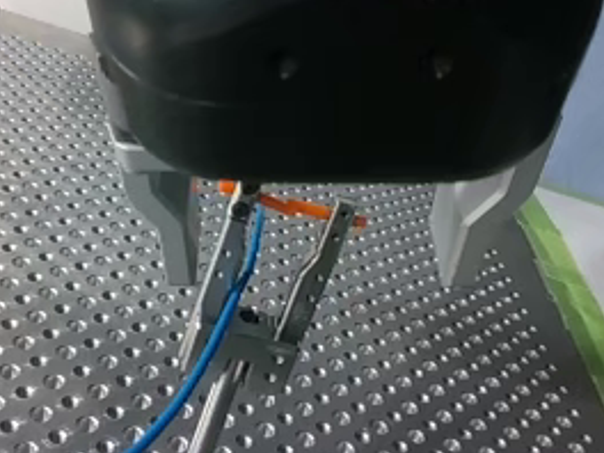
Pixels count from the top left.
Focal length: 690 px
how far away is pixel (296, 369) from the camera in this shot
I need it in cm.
37.3 cm.
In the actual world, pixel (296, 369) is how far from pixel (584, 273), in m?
0.345 m.
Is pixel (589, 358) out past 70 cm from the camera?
No.
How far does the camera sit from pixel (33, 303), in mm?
349 mm.
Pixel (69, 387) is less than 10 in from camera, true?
No.
